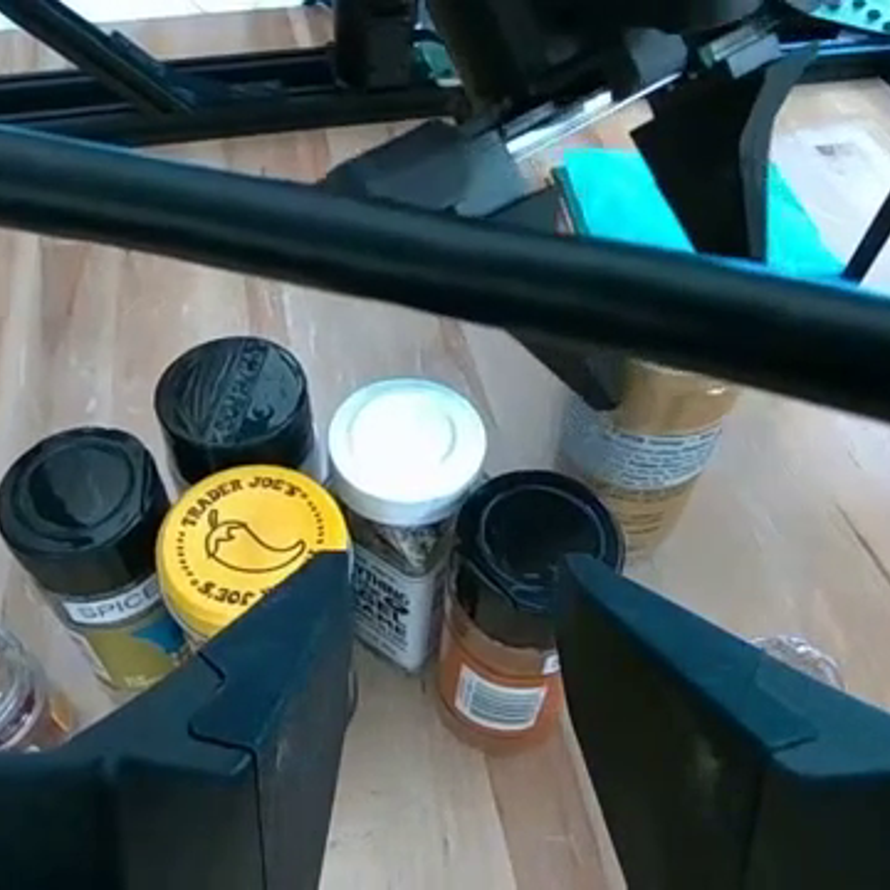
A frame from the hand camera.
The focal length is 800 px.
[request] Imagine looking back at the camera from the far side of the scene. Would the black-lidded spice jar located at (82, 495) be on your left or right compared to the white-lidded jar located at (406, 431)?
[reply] right
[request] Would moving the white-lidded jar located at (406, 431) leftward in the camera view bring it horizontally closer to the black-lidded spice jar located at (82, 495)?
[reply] yes
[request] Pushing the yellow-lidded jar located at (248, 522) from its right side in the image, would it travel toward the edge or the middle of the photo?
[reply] the edge
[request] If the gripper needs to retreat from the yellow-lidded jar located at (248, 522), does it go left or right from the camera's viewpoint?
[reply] right
